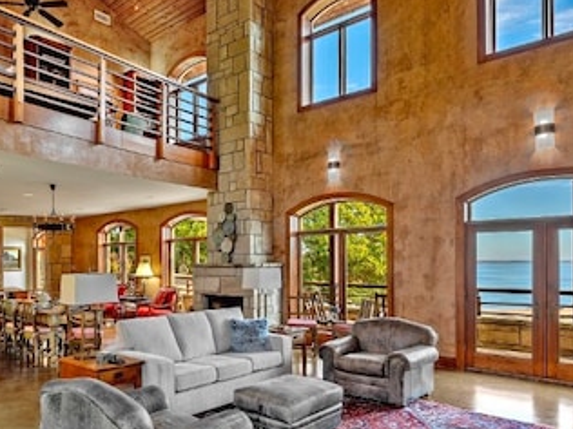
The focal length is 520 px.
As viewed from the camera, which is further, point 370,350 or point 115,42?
point 115,42

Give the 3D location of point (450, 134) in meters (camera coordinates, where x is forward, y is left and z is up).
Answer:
(6.97, -1.89, 0.93)

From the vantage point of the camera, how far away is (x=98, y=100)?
6326 mm

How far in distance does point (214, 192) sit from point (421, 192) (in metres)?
3.01

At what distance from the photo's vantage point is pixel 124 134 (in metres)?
6.44

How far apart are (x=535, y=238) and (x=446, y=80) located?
2.15m

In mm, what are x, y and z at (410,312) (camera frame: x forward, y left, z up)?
(7051, -1514, -1282)

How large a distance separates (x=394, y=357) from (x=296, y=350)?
9.91ft

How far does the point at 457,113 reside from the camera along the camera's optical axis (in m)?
6.95

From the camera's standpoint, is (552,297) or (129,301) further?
(129,301)

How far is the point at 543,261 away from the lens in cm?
648

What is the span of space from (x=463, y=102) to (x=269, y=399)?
15.4 feet

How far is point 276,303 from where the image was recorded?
7947 millimetres

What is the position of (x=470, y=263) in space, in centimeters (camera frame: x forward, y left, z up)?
(678, -211, -62)

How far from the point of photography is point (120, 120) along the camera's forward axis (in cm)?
686

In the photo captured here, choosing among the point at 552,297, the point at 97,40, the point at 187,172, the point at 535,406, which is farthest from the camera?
the point at 97,40

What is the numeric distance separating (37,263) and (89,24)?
22.8 ft

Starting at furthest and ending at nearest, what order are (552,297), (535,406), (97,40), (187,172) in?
(97,40), (187,172), (552,297), (535,406)

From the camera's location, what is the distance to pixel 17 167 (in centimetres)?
600

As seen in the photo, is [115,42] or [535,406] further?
[115,42]

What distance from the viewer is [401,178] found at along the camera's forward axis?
7256mm

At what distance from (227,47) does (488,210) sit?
4.46 m

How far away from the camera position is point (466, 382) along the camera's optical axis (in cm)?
602
